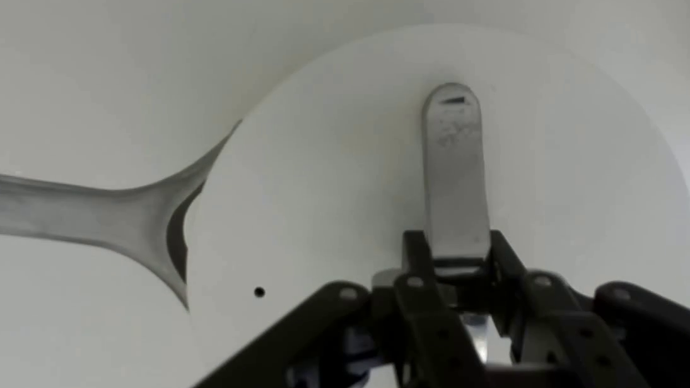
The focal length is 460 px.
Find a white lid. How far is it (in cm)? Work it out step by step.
Location: (313, 173)
Opposite edges: (192, 214), (671, 150)
Apparent size = √((671 − 192)² + (214 − 150)²) = 483 px
True size ≈ 18.2 cm
Depth = focal length × true size ÷ apparent size = 460 × 18.2 ÷ 483 = 17.3 cm
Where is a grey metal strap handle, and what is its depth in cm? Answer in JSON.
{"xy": [455, 166], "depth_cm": 15.8}
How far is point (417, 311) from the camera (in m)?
0.107
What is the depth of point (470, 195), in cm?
15.6
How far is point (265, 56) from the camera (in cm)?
28.7
